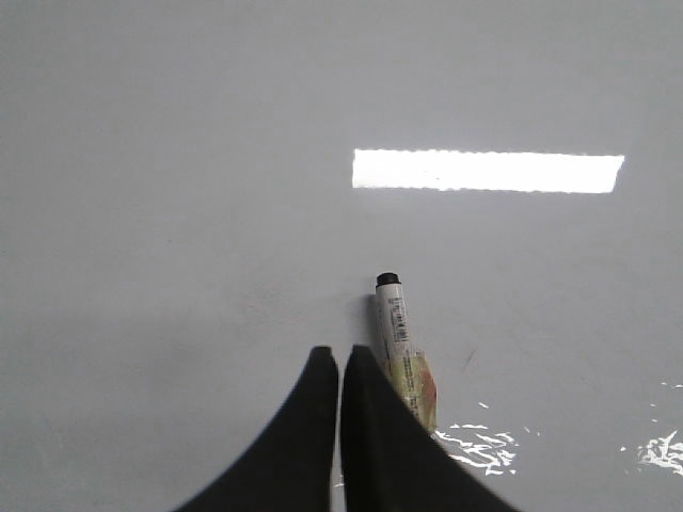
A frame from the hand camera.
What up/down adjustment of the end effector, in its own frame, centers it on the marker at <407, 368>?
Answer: Down by 4.0 inches.
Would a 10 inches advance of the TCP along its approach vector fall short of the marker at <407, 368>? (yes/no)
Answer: No.
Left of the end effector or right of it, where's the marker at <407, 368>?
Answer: right
